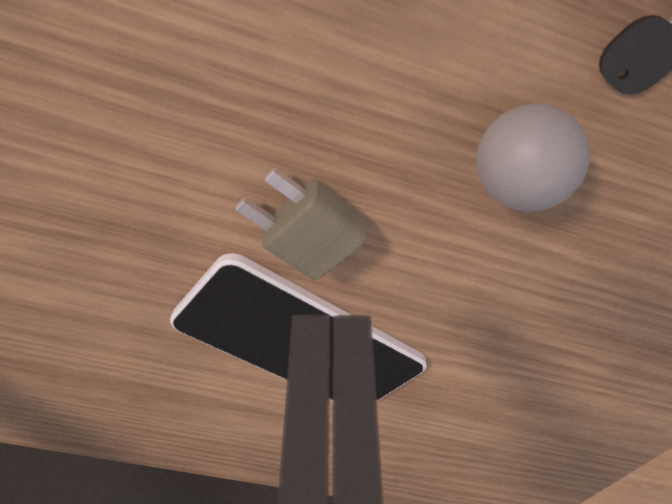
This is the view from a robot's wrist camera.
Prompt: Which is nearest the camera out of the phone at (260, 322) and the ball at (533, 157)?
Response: ball

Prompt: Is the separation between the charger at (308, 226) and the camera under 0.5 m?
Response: yes

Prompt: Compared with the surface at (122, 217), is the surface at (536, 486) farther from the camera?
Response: yes

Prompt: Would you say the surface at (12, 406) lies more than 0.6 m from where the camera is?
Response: no

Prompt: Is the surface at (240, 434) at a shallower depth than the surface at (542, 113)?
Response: no

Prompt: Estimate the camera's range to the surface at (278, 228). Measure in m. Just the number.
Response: 0.230

